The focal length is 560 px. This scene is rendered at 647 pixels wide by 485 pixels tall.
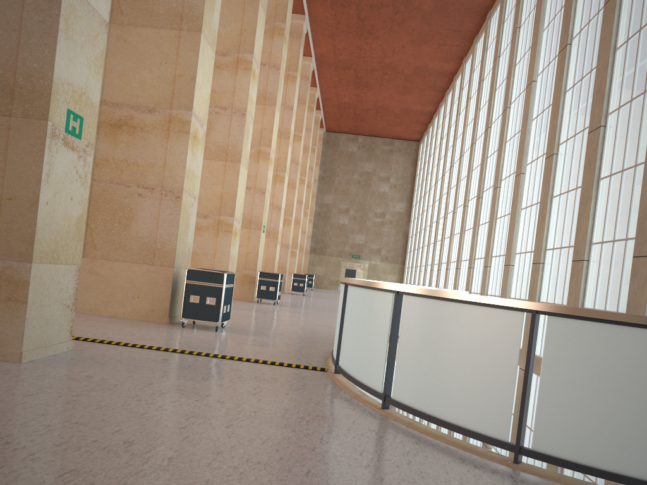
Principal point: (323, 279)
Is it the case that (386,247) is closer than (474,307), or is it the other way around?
(474,307)

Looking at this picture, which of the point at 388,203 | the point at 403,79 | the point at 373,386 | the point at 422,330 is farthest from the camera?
the point at 388,203

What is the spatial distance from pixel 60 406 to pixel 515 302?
5.14 m

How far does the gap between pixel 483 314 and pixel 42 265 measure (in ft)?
20.9

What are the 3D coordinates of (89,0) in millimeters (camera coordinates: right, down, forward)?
(-3676, -4380, 8779)

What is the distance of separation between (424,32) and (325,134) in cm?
2764

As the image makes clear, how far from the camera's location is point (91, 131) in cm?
936

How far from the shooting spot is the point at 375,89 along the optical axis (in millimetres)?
46071

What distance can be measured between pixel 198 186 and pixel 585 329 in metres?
12.4

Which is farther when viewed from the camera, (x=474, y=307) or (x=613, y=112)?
(x=613, y=112)

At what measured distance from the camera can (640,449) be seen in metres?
5.37

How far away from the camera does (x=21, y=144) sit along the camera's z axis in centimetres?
807

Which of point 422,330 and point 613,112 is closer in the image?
point 422,330

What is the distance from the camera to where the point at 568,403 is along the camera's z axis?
5.73 m

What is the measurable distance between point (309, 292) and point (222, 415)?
42.2m

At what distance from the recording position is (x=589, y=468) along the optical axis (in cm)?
556

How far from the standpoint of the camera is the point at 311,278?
53.1 meters

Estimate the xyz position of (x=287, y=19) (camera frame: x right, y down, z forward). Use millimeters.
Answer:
(-1796, -13050, 28130)

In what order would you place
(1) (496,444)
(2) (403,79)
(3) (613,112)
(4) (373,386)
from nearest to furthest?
(1) (496,444)
(4) (373,386)
(3) (613,112)
(2) (403,79)

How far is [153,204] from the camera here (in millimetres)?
14699

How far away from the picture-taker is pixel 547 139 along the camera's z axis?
1904 centimetres

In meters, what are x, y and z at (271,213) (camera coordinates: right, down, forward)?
(-3.21, -4.07, 34.42)

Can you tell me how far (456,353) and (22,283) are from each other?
6155 mm
